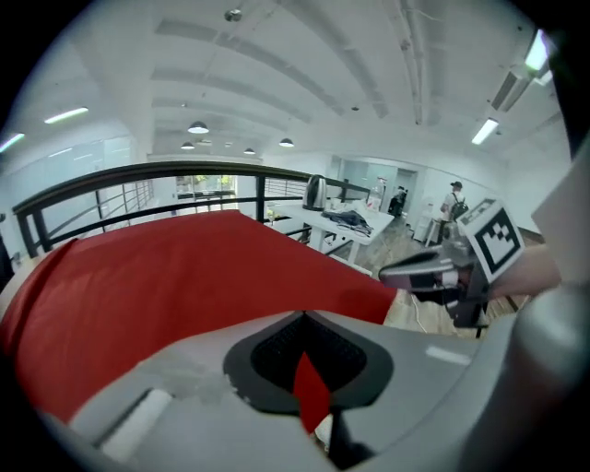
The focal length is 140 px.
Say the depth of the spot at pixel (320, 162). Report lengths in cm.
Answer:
Somewhere near 533.5 cm.
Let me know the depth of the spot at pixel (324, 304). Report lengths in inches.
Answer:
I'd estimate 8.6 in.
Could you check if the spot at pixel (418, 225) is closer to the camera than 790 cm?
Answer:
Yes
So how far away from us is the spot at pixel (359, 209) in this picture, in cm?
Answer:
That's 78.5 cm.
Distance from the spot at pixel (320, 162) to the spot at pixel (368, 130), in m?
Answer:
The distance is about 2.235 m.
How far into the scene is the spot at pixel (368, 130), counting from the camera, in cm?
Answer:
Somewhere near 369.1 cm.
